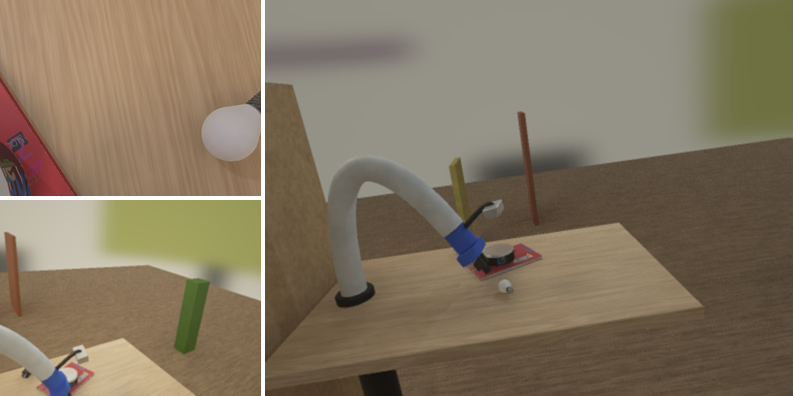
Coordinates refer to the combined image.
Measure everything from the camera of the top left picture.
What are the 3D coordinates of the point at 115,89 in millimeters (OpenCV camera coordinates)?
(-9, -5, 174)

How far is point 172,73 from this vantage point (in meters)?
0.176

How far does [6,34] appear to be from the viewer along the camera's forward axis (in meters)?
0.178

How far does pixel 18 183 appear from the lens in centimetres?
13.4

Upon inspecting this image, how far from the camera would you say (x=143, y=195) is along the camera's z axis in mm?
162

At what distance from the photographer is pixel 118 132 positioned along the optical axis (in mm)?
169

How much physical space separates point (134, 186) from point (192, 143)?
43mm

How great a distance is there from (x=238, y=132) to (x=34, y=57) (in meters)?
0.127

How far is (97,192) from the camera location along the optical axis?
162mm

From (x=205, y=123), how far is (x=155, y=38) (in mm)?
63

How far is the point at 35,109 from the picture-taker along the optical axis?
0.557ft

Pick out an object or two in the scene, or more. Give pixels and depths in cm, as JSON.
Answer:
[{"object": "bulb", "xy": [238, 127], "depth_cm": 14.1}]

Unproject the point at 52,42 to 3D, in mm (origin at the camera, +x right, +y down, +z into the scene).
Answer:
(-50, -35, 178)

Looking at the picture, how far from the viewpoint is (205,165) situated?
16.6 centimetres
